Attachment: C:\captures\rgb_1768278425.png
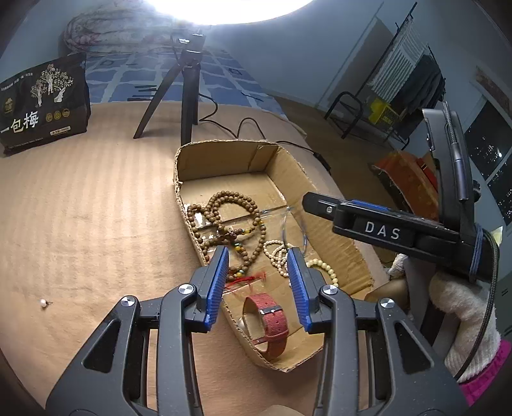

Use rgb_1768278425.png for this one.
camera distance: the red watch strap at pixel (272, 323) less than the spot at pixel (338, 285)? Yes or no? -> Yes
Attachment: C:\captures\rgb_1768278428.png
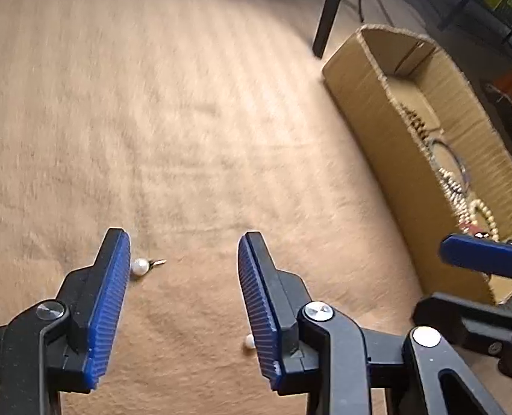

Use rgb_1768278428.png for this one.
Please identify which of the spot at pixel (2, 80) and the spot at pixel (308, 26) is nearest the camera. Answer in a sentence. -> Pretty sure it's the spot at pixel (2, 80).
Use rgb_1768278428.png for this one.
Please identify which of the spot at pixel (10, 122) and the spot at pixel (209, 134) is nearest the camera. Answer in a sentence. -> It looks like the spot at pixel (10, 122) is nearer.
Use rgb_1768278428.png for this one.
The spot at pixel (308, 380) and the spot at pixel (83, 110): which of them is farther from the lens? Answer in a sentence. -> The spot at pixel (83, 110) is further away.
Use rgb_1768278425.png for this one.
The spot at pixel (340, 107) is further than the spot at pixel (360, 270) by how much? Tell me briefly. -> 1.711 m, approximately.
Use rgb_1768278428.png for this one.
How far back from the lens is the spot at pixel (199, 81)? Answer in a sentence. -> I'd estimate 0.264 m.
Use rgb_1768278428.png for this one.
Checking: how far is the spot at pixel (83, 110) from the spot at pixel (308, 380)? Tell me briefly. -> Best guess: 0.207 m.
